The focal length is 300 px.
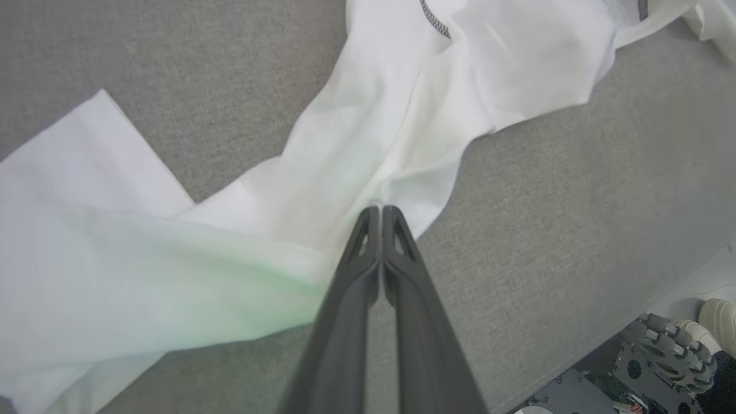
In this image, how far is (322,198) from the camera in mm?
134

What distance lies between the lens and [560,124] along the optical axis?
0.625 feet

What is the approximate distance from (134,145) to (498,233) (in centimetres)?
18.8

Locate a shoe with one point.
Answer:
(723, 319)

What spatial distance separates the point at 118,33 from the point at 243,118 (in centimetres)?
7.6

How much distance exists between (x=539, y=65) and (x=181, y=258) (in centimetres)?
19.9

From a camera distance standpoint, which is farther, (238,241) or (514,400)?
(514,400)

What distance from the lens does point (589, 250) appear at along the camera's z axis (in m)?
0.18

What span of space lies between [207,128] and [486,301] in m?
0.17

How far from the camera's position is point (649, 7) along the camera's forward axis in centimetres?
21.2

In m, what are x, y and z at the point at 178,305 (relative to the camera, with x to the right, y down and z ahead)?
(-0.081, 0.042, 0.129)

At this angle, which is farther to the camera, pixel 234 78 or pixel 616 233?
pixel 616 233

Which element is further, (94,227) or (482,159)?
(482,159)

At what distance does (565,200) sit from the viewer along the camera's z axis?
183 millimetres

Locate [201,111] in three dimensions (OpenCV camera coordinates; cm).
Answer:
(-8.0, -4.6, 14.3)

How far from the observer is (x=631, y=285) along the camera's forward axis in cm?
18.3

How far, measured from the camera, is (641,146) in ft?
0.67

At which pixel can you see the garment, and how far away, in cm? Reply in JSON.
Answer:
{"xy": [409, 106], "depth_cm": 14.2}

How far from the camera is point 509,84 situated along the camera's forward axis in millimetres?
161
